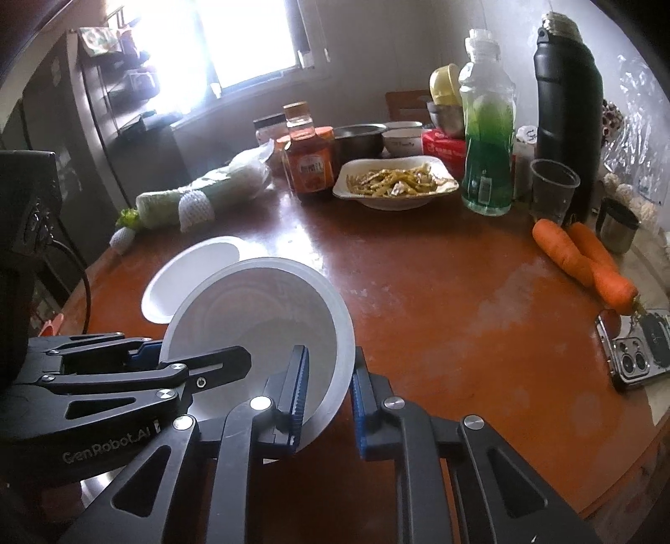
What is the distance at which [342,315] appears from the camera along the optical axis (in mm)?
114

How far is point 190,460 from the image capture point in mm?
51

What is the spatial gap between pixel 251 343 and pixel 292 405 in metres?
0.090

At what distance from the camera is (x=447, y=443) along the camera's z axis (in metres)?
0.061

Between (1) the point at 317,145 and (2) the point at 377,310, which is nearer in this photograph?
(2) the point at 377,310

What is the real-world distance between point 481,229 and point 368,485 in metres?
0.269

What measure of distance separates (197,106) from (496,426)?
5.363ft

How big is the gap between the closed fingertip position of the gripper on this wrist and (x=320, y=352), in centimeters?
1.8

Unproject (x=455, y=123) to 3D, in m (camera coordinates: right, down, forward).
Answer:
(0.186, -0.242, 0.296)

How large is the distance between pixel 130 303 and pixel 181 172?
1.251 m

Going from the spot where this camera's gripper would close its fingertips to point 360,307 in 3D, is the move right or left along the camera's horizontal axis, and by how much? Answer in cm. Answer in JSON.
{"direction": "right", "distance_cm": 2.3}

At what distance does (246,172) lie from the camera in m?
0.372

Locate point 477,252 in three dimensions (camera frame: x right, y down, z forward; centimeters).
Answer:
(14.6, -3.3, 22.6)

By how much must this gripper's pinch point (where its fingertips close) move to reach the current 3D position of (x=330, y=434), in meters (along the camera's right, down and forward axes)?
(-0.001, 0.052, 0.007)

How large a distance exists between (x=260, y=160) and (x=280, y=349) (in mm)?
342

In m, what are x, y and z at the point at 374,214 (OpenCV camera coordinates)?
(0.055, -0.090, 0.313)

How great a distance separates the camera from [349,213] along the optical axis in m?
0.327

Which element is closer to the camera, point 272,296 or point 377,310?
point 272,296

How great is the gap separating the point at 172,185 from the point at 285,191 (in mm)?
1073

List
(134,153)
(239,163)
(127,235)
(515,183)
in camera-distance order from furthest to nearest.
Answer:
(134,153), (127,235), (239,163), (515,183)

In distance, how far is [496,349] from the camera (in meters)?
0.151

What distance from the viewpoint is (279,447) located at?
0.214ft

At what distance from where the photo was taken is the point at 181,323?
0.433 feet

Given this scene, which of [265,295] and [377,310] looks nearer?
[265,295]

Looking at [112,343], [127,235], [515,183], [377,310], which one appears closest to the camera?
[112,343]

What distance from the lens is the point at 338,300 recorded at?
118 mm

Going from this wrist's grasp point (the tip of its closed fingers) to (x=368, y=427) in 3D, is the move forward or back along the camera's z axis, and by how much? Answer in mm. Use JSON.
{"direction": "back", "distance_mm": 57}
